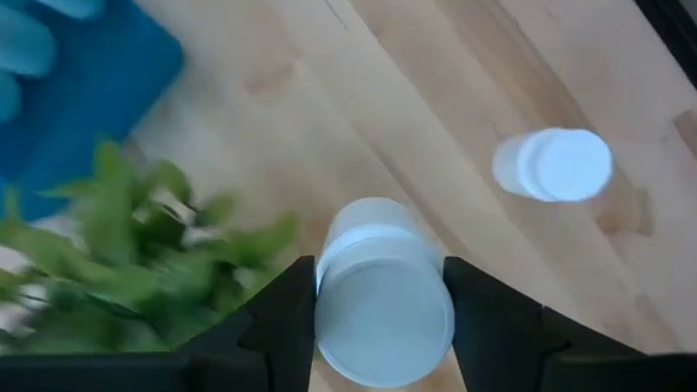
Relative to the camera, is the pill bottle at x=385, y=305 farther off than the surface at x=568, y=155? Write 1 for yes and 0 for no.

0

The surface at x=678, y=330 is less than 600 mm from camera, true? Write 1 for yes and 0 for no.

1

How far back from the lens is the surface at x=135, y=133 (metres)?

approx. 0.278 m

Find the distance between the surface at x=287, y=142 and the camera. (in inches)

approx. 10.7 in

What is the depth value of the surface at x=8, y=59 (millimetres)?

approx. 242 mm

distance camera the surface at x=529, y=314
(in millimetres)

approx. 70 mm

